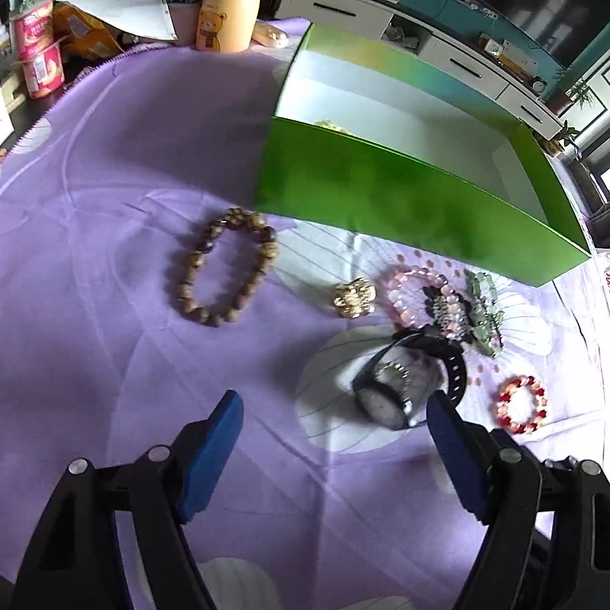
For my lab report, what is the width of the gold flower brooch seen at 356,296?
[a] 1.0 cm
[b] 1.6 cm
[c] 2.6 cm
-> [c]
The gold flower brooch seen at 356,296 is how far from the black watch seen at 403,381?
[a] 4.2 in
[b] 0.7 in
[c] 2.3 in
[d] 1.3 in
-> [c]
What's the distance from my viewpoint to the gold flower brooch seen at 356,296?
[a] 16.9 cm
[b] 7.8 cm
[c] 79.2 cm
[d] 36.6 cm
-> [a]
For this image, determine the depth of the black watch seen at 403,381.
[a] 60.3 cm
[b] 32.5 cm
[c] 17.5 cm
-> [c]
